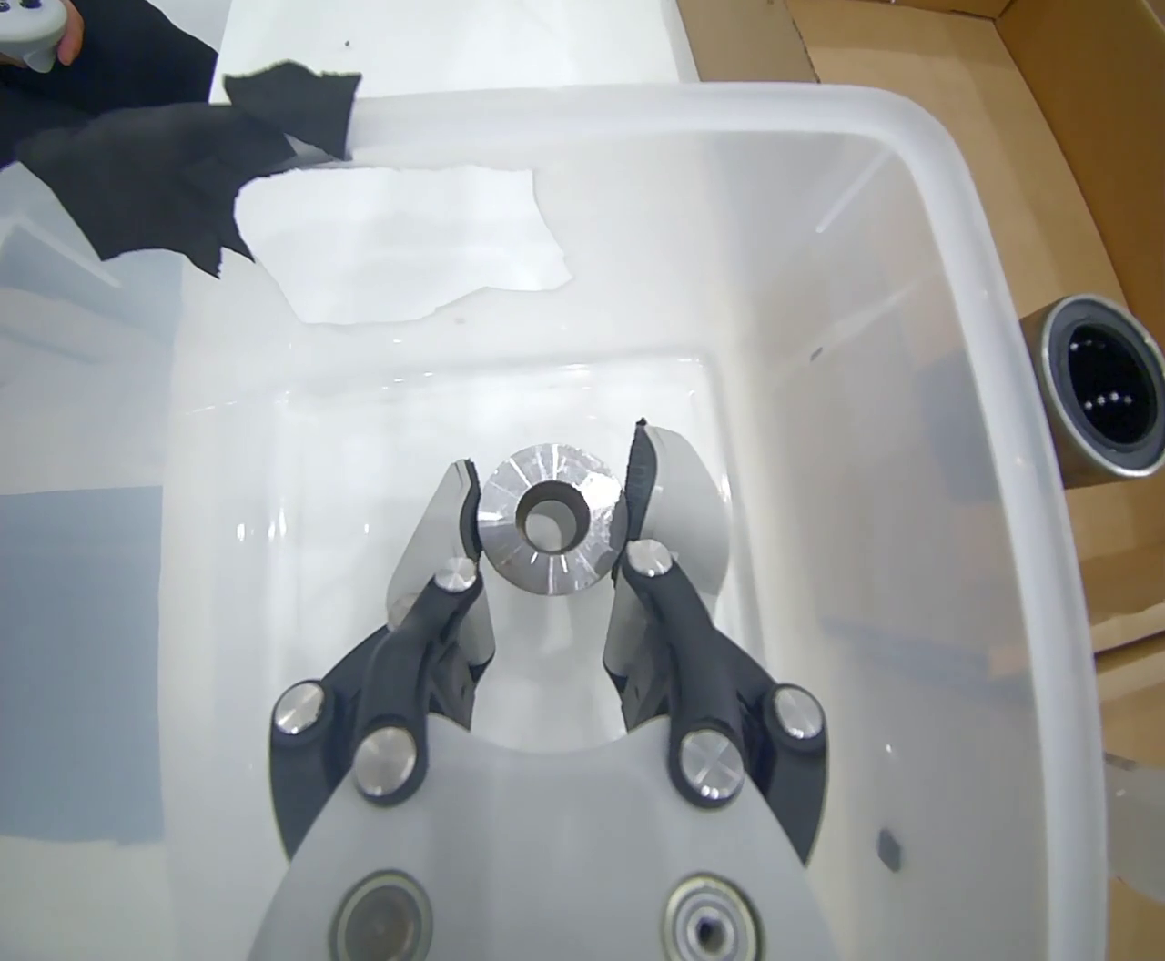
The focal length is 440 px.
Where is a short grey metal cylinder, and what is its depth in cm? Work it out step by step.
Location: (552, 511)
Edges: (552, 443), (552, 594)
Size in the image = 594 − 443 = 151 px
True size ≈ 3.7 cm
Distance from the camera = focal length × true size ÷ size in the image = 440 × 3.7 ÷ 151 = 10.8 cm
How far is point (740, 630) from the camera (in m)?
0.156
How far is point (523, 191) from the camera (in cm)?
9.0
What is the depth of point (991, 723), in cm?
7.1
